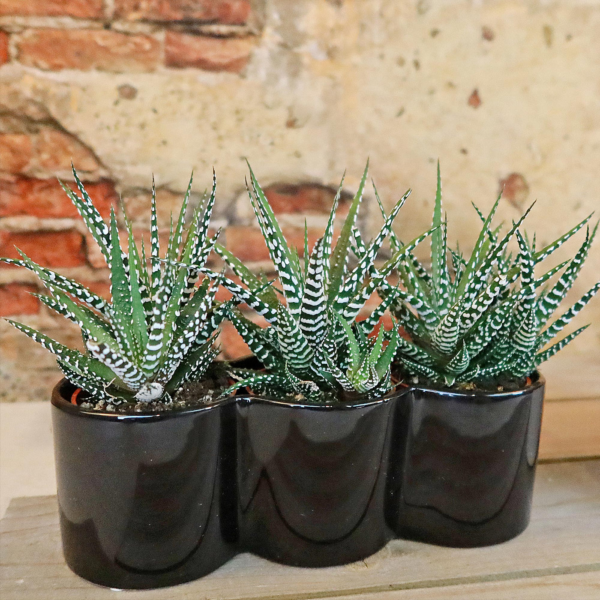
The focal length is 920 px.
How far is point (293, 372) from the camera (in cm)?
37.6
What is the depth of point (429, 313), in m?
0.40
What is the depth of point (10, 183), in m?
0.57
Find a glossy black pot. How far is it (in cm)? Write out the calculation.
Position in the image: (144, 491)
Opposite edges: (52, 423), (230, 556)
Apparent size = √((230 - 52)² + (556 - 423)²) = 222 px
Actual size ≈ 8.6 cm
Depth = focal length · actual size / apparent size = 920 · 8.6 / 222 = 35.6 cm
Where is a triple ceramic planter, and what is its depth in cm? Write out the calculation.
Position in the image: (289, 481)
Opposite edges: (59, 499), (535, 460)
Apparent size = √((535 - 59)² + (499 - 460)²) = 478 px
Actual size ≈ 19.3 cm
Depth = focal length · actual size / apparent size = 920 · 19.3 / 478 = 37.1 cm
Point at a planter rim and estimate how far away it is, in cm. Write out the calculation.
Position in the image: (126, 415)
Opposite edges: (52, 404), (234, 400)
Apparent size = √((234 - 52)² + (404 - 400)²) = 182 px
Actual size ≈ 6.9 cm
Depth = focal length · actual size / apparent size = 920 · 6.9 / 182 = 34.9 cm
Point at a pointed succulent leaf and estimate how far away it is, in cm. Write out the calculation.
Position in the image: (343, 242)
Opposite edges: (329, 301), (367, 160)
Apparent size = √((367 - 329)² + (301 - 160)²) = 146 px
Actual size ≈ 6.1 cm
Depth = focal length · actual size / apparent size = 920 · 6.1 / 146 = 38.4 cm
